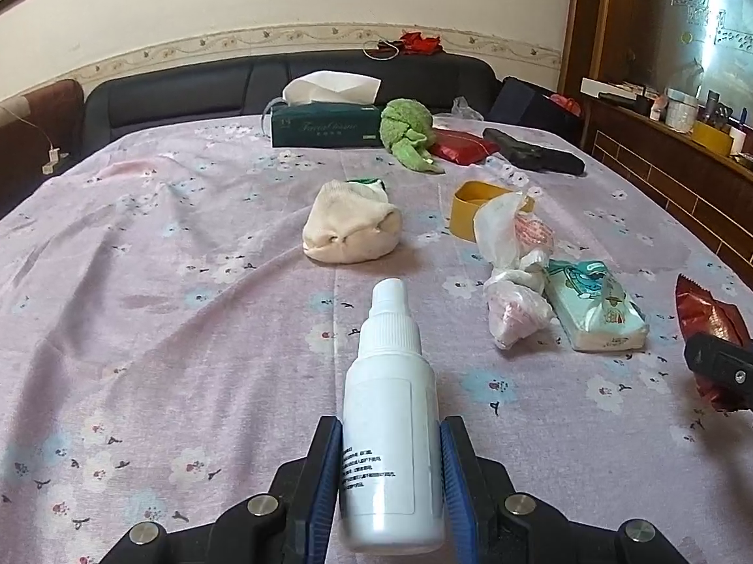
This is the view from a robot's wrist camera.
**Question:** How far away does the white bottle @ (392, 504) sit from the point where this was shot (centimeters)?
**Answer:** approximately 9.0 centimeters

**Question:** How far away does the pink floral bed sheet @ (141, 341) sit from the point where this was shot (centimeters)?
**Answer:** approximately 18.9 centimeters

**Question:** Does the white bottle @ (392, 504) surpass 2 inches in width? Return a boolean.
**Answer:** false

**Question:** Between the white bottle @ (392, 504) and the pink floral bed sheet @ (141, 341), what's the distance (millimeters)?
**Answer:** approximately 173 millimeters

